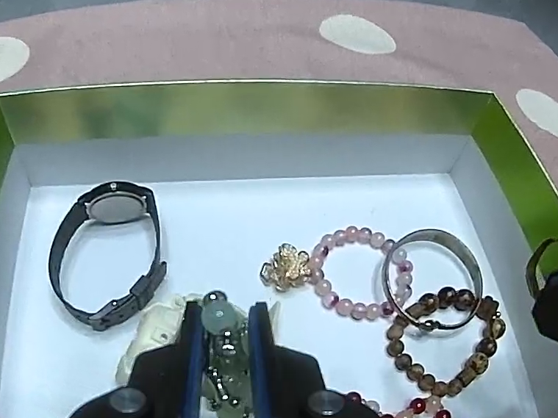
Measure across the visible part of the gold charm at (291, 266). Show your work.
True span ~ 2.5 cm
Endpoints: (272, 288), (305, 252)
Span in pixels = sqrt((305 - 272)**2 + (288 - 252)**2) = 49 px
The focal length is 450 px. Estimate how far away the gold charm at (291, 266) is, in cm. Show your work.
Depth = focal length * true span / span in pixels = 450 * 2.5 / 49 = 23.0 cm
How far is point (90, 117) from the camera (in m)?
0.22
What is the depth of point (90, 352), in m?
0.20
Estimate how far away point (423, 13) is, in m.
0.43
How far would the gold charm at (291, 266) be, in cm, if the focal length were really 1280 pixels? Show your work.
Depth = focal length * true span / span in pixels = 1280 * 2.5 / 49 = 65.3 cm
